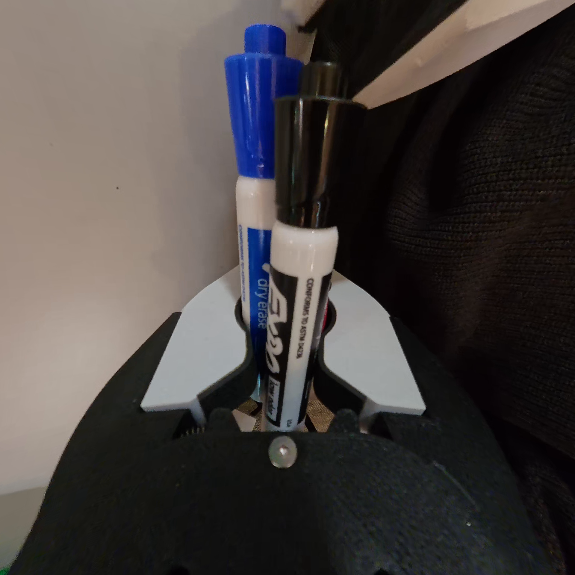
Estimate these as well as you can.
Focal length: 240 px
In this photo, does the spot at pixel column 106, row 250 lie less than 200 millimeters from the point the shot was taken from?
Yes
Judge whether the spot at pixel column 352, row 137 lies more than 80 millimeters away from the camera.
No
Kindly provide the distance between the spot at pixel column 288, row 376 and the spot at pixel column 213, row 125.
It comes to 13.4 centimeters.
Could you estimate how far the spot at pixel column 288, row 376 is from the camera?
7.7 centimeters from the camera.
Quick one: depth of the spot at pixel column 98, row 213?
The camera is 12.6 centimeters from the spot at pixel column 98, row 213.
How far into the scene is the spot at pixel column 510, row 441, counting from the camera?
About 20.6 centimeters from the camera.
